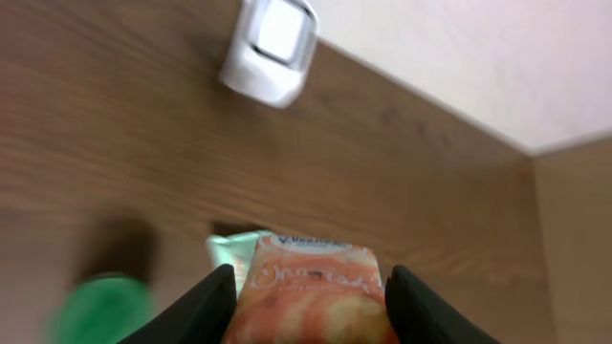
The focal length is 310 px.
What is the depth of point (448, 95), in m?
0.619
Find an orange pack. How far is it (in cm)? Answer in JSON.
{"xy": [311, 301], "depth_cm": 7.9}
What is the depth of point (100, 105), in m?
0.320
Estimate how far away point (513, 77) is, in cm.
55.2
